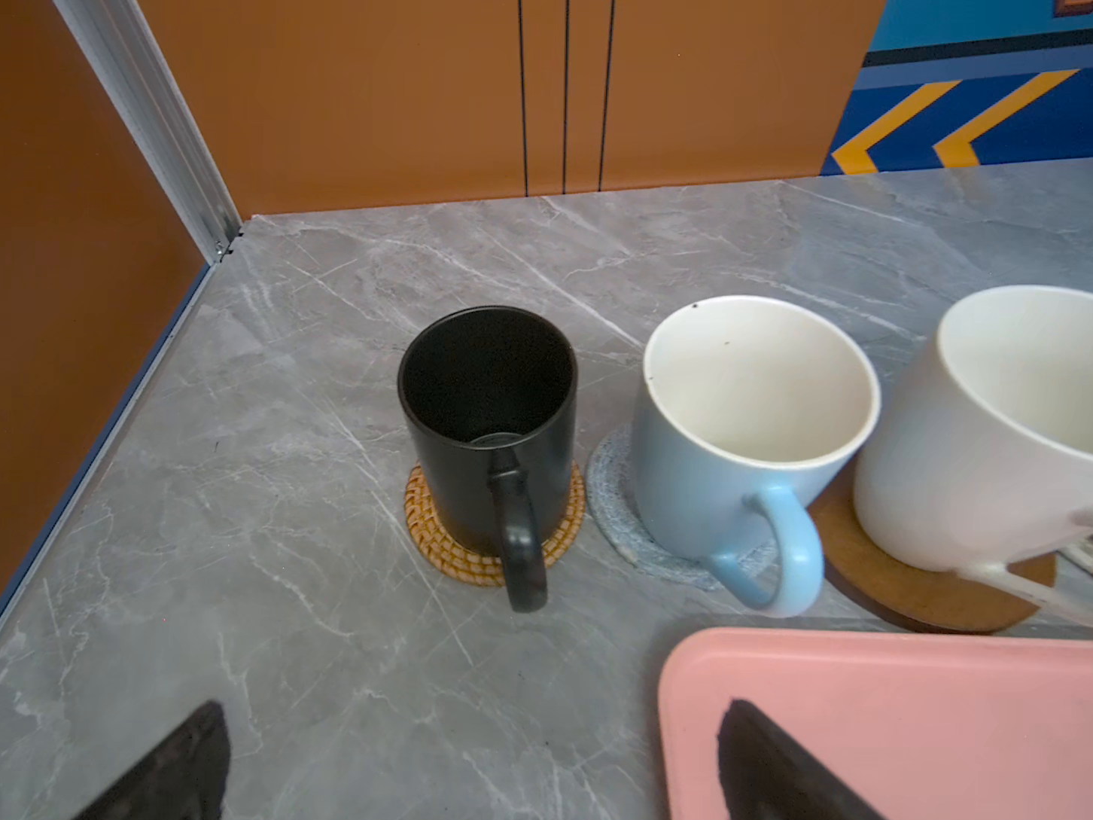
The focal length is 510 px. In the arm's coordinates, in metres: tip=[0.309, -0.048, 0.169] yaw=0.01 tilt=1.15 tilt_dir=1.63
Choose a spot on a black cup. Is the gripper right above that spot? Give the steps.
Black cup: pixel (490, 368)
Spot straight below the gripper: (507, 816)
Gap right in the image ≈ 0.003 m
Gap up in the image ≈ 0.178 m
Image right, in the arm's axes = (cos(yaw), sin(yaw)) = (cos(0.01), sin(0.01)) = (1.000, 0.010)
Image up, in the arm's axes = (-sin(yaw), cos(yaw)) = (-0.010, 1.000)
Move = gap right * image right + gap up * image up = 0.003 * (1.000, 0.010) + 0.178 * (-0.010, 1.000) = (0.001, 0.178) m
Target = tip + move = (0.309, -0.048) + (0.001, 0.178) = (0.310, 0.130) m
Distance to move = sqrt(0.001^2 + 0.178^2) = 0.178 m
Lined up (within 0.02 m)? 0.178 >= 0.02, so no
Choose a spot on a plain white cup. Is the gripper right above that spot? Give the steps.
Plain white cup: pixel (972, 487)
Spot straight below the gripper: (507, 816)
Gap right in the image ≈ 0.181 m
Gap up in the image ≈ 0.084 m
Image right, in the arm's axes = (cos(yaw), sin(yaw)) = (cos(0.01), sin(0.01)) = (1.000, 0.010)
Image up, in the arm's axes = (-sin(yaw), cos(yaw)) = (-0.010, 1.000)
Move = gap right * image right + gap up * image up = 0.181 * (1.000, 0.010) + 0.084 * (-0.010, 1.000) = (0.180, 0.086) m
Target = tip + move = (0.309, -0.048) + (0.180, 0.086) = (0.489, 0.038) m
Distance to move = sqrt(0.180^2 + 0.086^2) = 0.199 m
Lined up (within 0.02 m)? 0.199 >= 0.02, so no
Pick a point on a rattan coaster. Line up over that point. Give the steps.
Rattan coaster: pixel (465, 566)
Spot straight below the gripper: (507, 816)
Gap right in the image ≈ -0.018 m
Gap up in the image ≈ 0.105 m
Image right, in the arm's axes = (cos(yaw), sin(yaw)) = (cos(0.01), sin(0.01)) = (1.000, 0.010)
Image up, in the arm's axes = (-sin(yaw), cos(yaw)) = (-0.010, 1.000)
Move = gap right * image right + gap up * image up = -0.018 * (1.000, 0.010) + 0.105 * (-0.010, 1.000) = (-0.019, 0.105) m
Target = tip + move = (0.309, -0.048) + (-0.019, 0.105) = (0.290, 0.057) m
Distance to move = sqrt((-0.019)^2 + 0.105^2) = 0.107 m
Already lined up (within 0.02 m)? 0.107 >= 0.02, so no
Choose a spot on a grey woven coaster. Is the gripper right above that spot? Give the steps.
Grey woven coaster: pixel (606, 481)
Spot straight below the gripper: (507, 816)
Gap right in the image ≈ 0.065 m
Gap up in the image ≈ 0.148 m
Image right, in the arm's axes = (cos(yaw), sin(yaw)) = (cos(0.01), sin(0.01)) = (1.000, 0.010)
Image up, in the arm's axes = (-sin(yaw), cos(yaw)) = (-0.010, 1.000)
Move = gap right * image right + gap up * image up = 0.065 * (1.000, 0.010) + 0.148 * (-0.010, 1.000) = (0.064, 0.149) m
Target = tip + move = (0.309, -0.048) + (0.064, 0.149) = (0.373, 0.101) m
Distance to move = sqrt(0.064^2 + 0.149^2) = 0.162 m
Lined up (within 0.02 m)? 0.162 >= 0.02, so no
